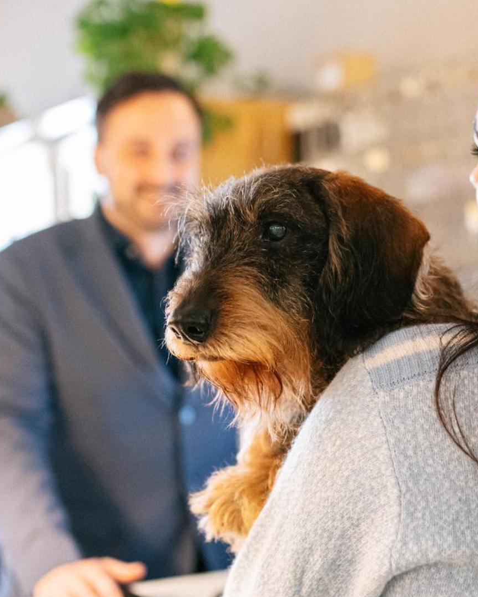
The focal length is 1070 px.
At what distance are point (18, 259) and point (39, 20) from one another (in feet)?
11.6

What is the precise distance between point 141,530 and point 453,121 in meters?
1.18

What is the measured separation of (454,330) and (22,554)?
4.28ft

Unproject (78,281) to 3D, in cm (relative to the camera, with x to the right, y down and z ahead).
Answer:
(-32, -3, 218)

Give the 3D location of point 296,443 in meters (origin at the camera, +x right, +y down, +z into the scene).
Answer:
(0.04, 0.11, 0.78)

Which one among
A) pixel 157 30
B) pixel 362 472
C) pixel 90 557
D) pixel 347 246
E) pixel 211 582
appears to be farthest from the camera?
pixel 157 30

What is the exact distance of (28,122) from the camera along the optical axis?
4.23 meters

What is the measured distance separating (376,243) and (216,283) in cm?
13

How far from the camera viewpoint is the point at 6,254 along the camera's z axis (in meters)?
2.22

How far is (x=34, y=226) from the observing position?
4189 millimetres

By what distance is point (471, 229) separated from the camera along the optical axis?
2291 mm

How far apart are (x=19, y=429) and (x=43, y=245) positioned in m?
0.40

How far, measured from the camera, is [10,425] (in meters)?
2.05

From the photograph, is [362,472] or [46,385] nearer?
[362,472]

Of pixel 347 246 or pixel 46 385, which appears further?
pixel 46 385

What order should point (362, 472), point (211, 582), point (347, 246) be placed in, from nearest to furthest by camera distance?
1. point (362, 472)
2. point (347, 246)
3. point (211, 582)

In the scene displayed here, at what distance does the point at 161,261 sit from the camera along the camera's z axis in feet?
7.16

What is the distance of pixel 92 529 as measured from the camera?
220 cm

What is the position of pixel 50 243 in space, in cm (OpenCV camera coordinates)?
(-39, -11, 222)

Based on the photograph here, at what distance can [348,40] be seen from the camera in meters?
3.24

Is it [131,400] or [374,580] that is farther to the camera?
[131,400]

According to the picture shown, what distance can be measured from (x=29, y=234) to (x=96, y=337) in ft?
0.89

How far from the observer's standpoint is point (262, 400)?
2.90 ft
